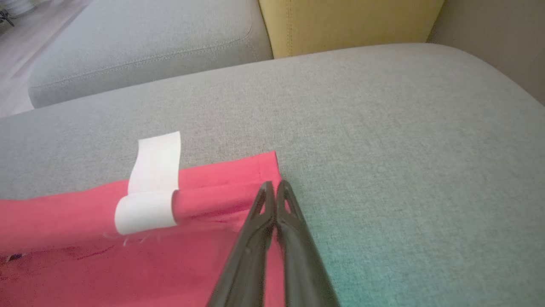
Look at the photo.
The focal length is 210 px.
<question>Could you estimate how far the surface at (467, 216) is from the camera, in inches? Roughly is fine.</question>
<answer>Around 6 in.</answer>
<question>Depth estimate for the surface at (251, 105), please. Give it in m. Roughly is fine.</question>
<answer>The depth is 0.23 m.</answer>
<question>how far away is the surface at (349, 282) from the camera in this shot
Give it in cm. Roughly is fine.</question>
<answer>Roughly 13 cm from the viewpoint.</answer>
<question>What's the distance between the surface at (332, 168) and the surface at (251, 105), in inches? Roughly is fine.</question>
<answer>roughly 5 in</answer>
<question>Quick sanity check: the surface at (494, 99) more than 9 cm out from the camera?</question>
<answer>Yes</answer>
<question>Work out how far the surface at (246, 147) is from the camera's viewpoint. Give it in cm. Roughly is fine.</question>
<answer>19 cm.</answer>
